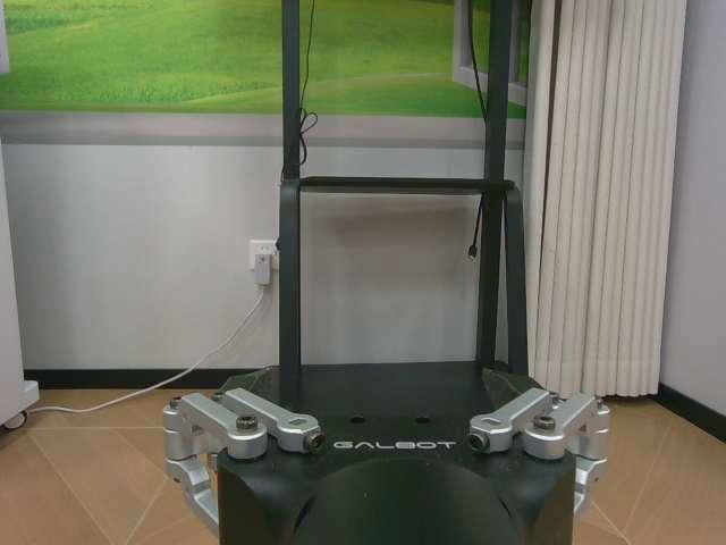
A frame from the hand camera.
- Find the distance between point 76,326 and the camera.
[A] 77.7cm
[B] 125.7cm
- [B] 125.7cm
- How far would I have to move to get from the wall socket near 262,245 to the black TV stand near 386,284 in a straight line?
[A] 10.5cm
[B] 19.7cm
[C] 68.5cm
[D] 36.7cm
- [D] 36.7cm
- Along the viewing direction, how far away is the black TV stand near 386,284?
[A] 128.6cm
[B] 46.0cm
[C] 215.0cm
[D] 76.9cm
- [A] 128.6cm
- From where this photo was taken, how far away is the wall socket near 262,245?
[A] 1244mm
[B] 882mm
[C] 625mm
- [A] 1244mm
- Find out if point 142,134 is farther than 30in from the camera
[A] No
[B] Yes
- [B] Yes
